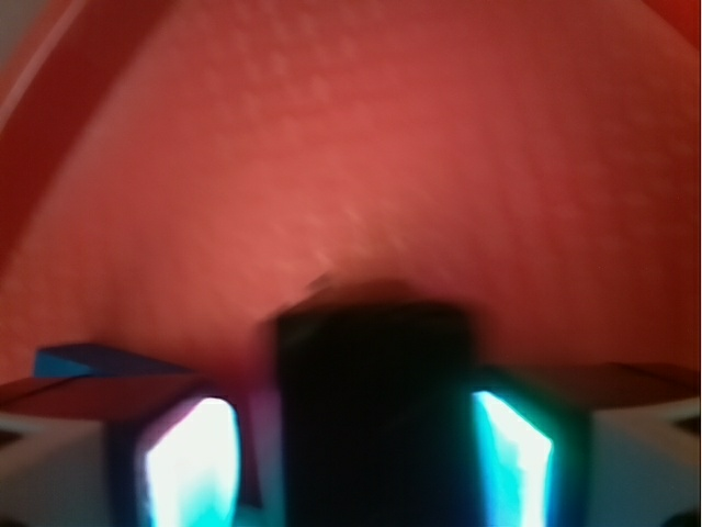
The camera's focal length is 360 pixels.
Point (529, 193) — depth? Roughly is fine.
8 cm
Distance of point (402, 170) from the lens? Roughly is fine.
8 cm
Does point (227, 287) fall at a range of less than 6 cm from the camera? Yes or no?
no
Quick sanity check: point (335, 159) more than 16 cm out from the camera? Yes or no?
no
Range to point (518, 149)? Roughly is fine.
8 cm
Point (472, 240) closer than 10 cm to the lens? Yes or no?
yes
